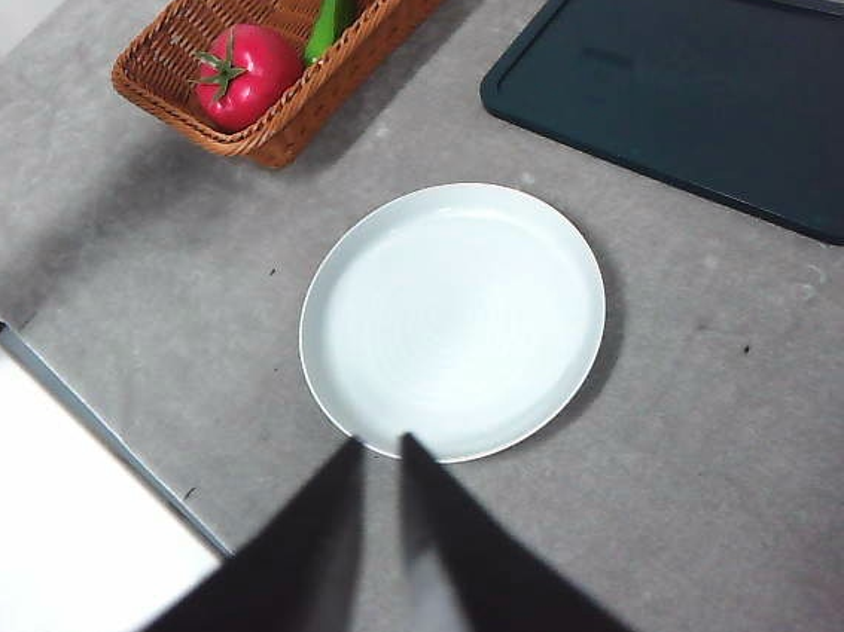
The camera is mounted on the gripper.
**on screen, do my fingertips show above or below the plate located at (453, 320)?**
Below.

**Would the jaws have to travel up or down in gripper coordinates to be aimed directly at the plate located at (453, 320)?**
Down.

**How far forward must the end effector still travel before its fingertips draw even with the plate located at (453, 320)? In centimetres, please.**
About 27.1 cm.

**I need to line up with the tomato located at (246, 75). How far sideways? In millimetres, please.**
96 mm left.

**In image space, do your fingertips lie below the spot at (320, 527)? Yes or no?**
No.

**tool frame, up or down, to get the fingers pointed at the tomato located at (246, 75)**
Up.

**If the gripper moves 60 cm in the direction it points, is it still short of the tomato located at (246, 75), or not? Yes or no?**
No.

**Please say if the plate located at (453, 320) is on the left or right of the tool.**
Right.

